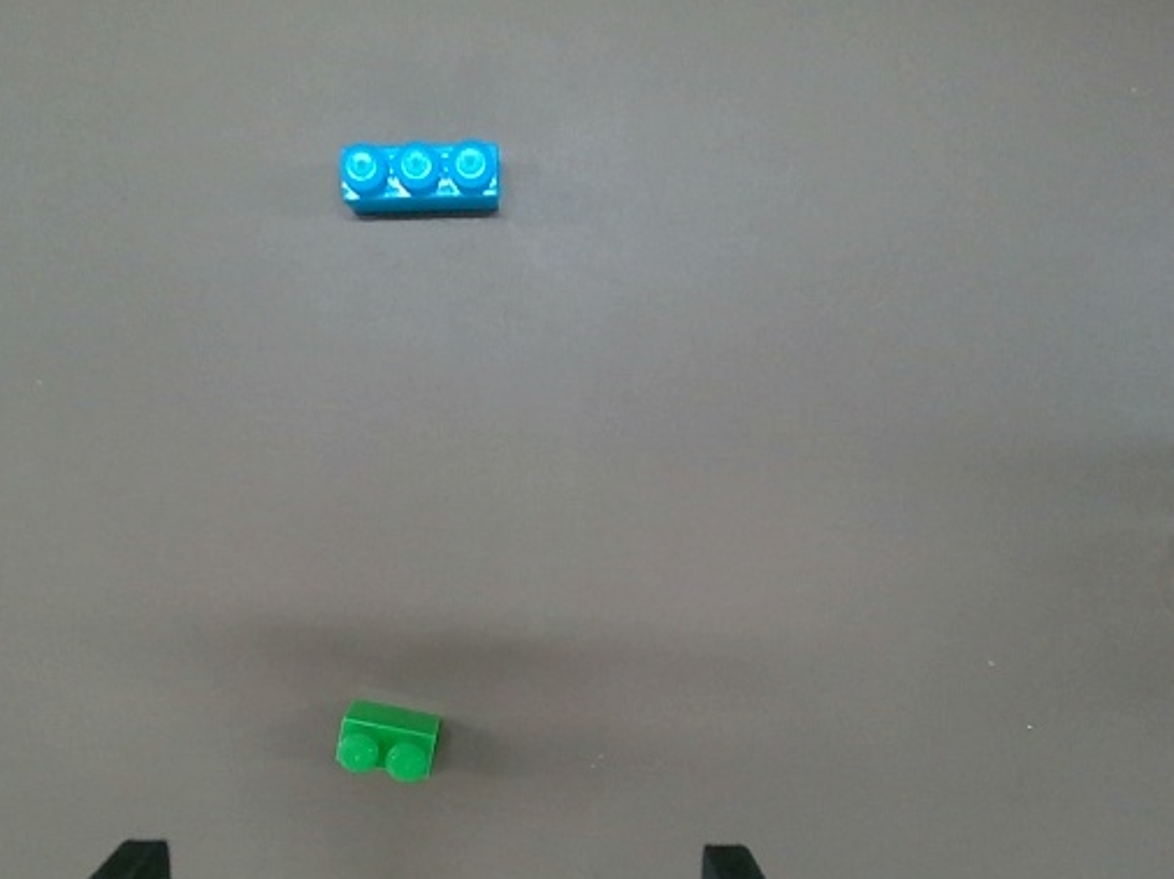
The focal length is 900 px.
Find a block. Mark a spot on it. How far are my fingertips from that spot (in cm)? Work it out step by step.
Where the fingertips would meet: pixel (440, 862), depth ≈ 16.4 cm
Block: pixel (414, 177), depth ≈ 52.6 cm
Ahead = object depth - fingertip depth = 52.6 - 16.4 = 36.2 cm
Right of the fingertips ≈ -3.8 cm
Down from the fingertips ≈ -26.5 cm
Distance = sqrt(ahead^2 + right^2 + down^2) = sqrt(36.2^2 + (-3.8)^2 + (-26.5)^2) = 45.0 cm
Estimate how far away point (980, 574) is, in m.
0.611
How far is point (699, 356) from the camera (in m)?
0.591
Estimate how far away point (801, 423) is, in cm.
59.7
